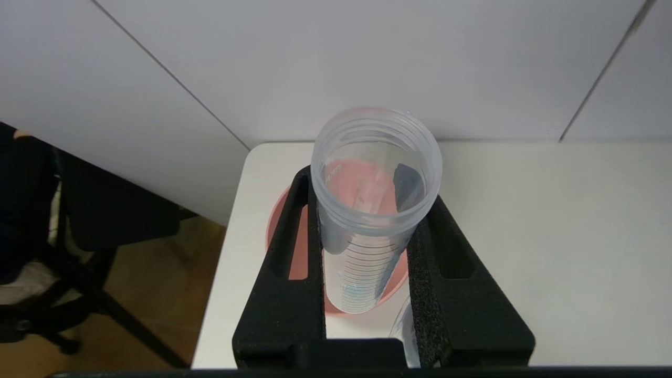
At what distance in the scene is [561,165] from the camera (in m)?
0.361

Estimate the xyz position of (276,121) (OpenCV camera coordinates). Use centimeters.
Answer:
(-6.8, -8.0, 41.5)

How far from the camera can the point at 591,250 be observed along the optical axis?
12.84 inches

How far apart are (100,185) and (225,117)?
50.7cm

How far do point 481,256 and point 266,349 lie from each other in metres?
0.335

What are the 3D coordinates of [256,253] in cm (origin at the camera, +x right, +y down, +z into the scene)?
(-9.8, 8.6, 43.5)

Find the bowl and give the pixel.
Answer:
[299,251]

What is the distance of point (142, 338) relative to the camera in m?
0.954

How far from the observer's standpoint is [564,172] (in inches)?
14.11

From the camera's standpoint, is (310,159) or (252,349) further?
(310,159)

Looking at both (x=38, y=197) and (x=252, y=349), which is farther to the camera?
(x=38, y=197)

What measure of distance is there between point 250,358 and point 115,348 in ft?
5.127

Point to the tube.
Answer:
(368, 237)

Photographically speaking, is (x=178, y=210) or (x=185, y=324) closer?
(x=178, y=210)

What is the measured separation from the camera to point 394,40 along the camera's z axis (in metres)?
0.269

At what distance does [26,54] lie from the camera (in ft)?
1.120

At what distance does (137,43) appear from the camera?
31.0cm

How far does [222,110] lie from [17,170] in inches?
19.93

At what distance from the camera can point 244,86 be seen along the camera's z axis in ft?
1.158
